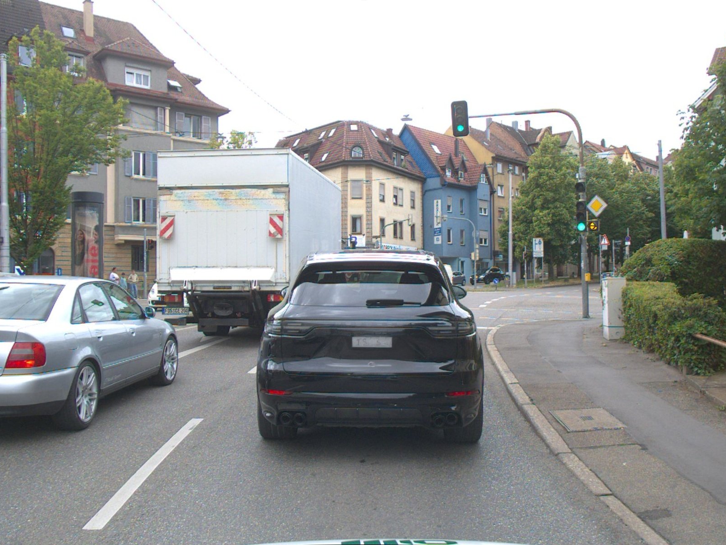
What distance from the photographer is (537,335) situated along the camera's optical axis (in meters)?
14.4

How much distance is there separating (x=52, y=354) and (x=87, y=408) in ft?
2.56

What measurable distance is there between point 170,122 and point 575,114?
41305mm

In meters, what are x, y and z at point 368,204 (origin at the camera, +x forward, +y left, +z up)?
(69.13, -0.48, 6.15)

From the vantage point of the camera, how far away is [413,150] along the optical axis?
3142 inches

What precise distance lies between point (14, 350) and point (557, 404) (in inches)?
207

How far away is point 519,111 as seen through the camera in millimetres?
21485

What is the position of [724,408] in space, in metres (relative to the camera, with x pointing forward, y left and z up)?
(7.05, -3.48, -1.24)

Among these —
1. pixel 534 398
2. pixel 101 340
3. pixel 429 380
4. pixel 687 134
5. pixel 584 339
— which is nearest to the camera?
pixel 429 380

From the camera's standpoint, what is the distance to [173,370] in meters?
9.45

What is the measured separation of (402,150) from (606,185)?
20.2 meters

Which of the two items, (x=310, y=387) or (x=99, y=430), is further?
(x=99, y=430)

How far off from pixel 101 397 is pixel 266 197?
266 inches

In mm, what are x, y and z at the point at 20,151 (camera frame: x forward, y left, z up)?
(29639, 13882, 4682)

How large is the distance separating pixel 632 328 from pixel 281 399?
8341 millimetres

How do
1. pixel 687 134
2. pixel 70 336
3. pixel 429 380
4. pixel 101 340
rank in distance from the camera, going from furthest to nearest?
pixel 687 134 > pixel 101 340 > pixel 70 336 > pixel 429 380

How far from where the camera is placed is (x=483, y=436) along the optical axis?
6381mm

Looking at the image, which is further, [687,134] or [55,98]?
[55,98]

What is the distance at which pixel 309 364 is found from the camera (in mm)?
5770

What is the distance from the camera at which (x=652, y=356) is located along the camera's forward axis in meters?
10.5

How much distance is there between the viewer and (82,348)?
6.75 m

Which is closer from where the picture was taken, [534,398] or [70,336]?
[70,336]

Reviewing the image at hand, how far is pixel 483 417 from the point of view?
272 inches
